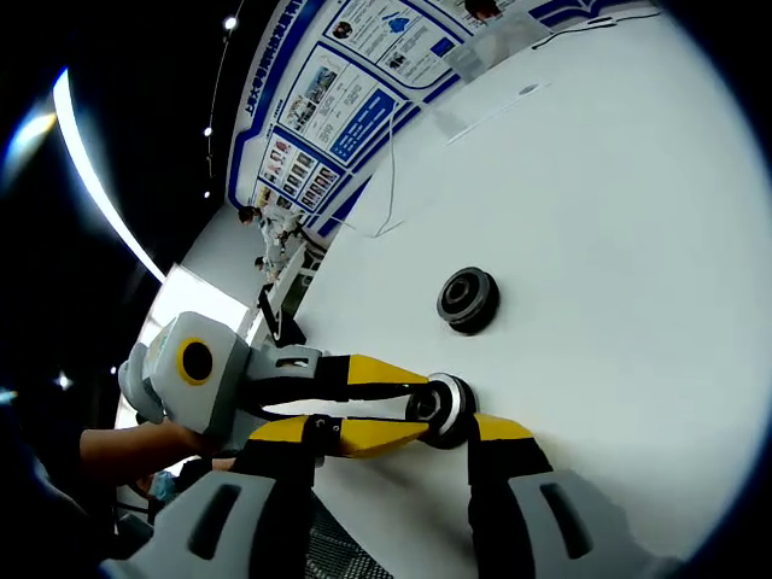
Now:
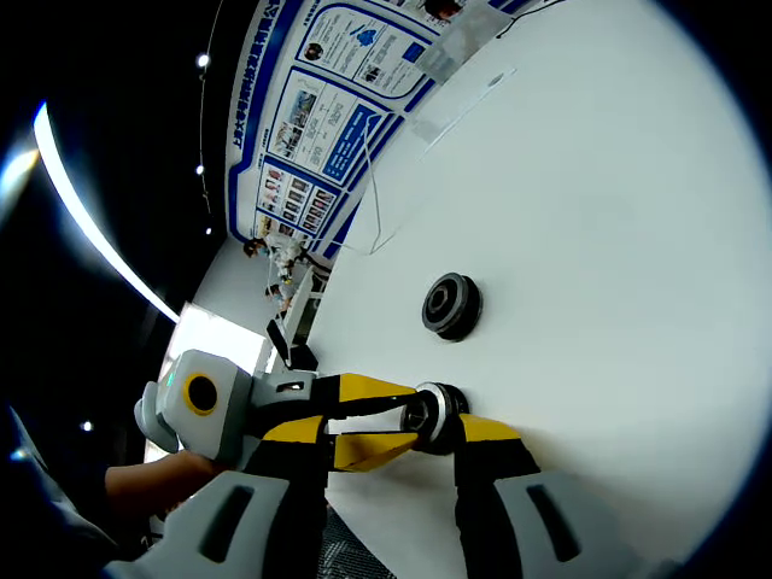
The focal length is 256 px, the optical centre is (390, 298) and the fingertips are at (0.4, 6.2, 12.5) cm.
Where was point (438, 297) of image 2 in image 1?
[457, 289]
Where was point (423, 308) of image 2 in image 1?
[439, 297]
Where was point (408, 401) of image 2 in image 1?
[418, 390]
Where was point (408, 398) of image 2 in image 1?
[419, 387]
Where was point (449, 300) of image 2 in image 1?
[469, 294]
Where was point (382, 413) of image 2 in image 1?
[386, 400]
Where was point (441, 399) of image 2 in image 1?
[455, 391]
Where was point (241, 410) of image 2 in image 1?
[235, 382]
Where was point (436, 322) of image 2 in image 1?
[452, 313]
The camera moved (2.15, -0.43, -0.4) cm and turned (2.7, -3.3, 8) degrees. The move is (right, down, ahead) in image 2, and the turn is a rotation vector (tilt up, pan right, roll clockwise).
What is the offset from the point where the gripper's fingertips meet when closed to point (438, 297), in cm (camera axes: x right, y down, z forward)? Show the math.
Match in image 1: (457, 289)
Lens distortion: small
Without the rotation = (457, 289) rotated by (-2.7, 3.3, -8) degrees = (472, 291)
Shift in x = 472 - 438 = 34 px
Pixels from centre = 472 - 390 = 82 px
Depth = (focal length * move right - pixels from centre * move ahead) / shift = (256 * 2.15 - 82 * (-0.4)) / 34 = (550.4 - (-32.8)) / 34 = 583.2 / 34 = 17.2 cm
Right of the camera = (x - centre x) * depth / focal length = (438 - 390) * 17.2 / 256 = 3.2 cm
Down from the camera = (y - centre y) * depth / focal length = (297 - 298) * 17.2 / 256 = -0.1 cm
Offset = (right, down, depth) - fingertips = (3.2, -0.1, 17.2) - (0.4, 6.2, 12.5) = (2.8, -6.3, 4.7) cm
Would the fingertips close on that exact spot? no
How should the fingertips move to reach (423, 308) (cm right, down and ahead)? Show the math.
Match in image 1: (439, 297)
Lens distortion: small
Without the rotation = (439, 297) rotated by (-2.7, 3.3, -8) degrees = (455, 301)
Shift in x = 455 - 423 = 32 px
Pixels from centre = 455 - 390 = 65 px
Depth = (focal length * move right - pixels from centre * move ahead) / shift = (256 * 2.15 - 65 * (-0.4)) / 32 = (550.4 - (-26)) / 32 = 576.4 / 32 = 18.0 cm
Right of the camera = (x - centre x) * depth / focal length = (423 - 390) * 18.0 / 256 = 2.3 cm
Down from the camera = (y - centre y) * depth / focal length = (308 - 298) * 18.0 / 256 = 0.7 cm
Offset = (right, down, depth) - fingertips = (2.3, 0.7, 18.0) - (0.4, 6.2, 12.5) = (1.9, -5.5, 5.5) cm
Would the fingertips close on that exact spot? no
